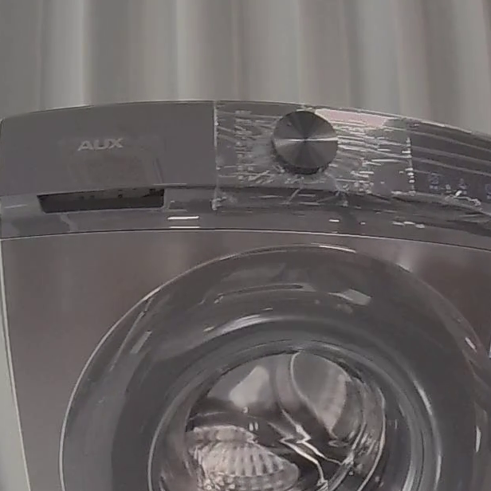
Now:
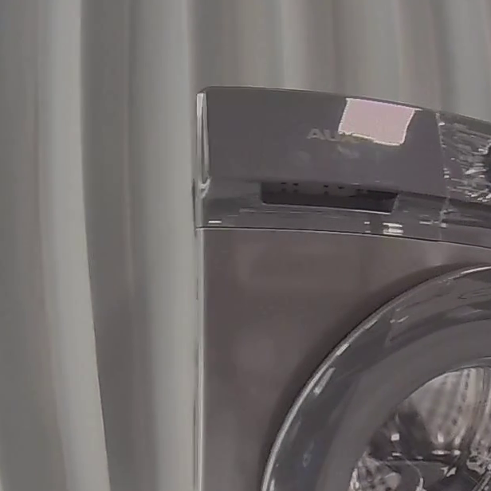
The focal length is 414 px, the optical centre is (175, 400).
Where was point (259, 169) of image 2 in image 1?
[38, 182]
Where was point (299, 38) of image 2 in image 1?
[195, 43]
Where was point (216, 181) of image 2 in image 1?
[3, 197]
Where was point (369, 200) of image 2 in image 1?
[150, 198]
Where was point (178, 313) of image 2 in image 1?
hidden
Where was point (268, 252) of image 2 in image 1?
[54, 254]
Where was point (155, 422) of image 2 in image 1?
hidden
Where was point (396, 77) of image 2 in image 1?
[294, 76]
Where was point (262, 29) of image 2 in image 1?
[161, 38]
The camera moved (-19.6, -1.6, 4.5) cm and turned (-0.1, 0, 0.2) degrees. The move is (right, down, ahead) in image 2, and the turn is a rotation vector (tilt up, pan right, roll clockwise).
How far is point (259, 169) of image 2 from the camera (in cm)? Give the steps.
Same point in image 1: (38, 182)
Lens distortion: too large to triangulate
Depth ≈ 30.6 cm
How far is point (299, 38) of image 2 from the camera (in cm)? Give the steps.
Same point in image 1: (195, 43)
Lens distortion: too large to triangulate
Depth ≈ 60.2 cm
